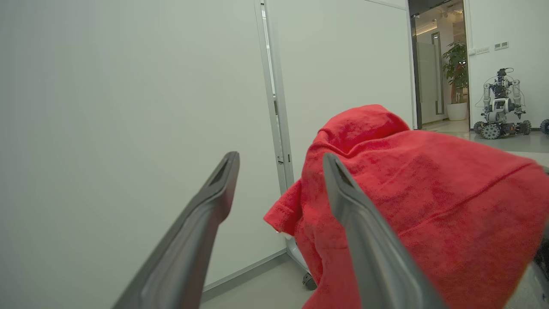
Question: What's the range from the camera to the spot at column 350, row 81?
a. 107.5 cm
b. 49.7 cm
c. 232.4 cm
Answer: a

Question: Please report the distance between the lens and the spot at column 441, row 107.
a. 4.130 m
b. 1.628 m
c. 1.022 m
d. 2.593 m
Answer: a

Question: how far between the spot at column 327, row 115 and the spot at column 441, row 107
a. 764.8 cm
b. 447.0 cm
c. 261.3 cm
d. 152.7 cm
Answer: b

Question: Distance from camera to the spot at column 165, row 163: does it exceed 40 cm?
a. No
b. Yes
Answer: b

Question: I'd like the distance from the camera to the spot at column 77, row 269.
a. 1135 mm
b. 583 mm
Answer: b

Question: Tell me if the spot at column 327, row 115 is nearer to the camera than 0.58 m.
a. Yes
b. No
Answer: b

